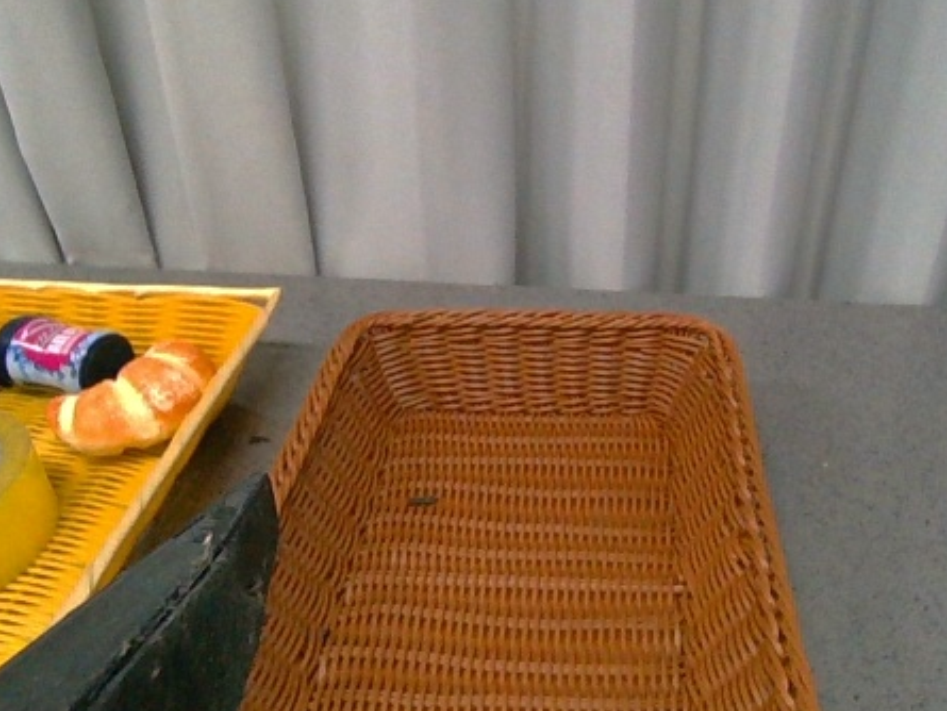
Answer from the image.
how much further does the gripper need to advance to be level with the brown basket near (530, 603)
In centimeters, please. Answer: 21.0 cm
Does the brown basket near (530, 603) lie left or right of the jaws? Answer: left
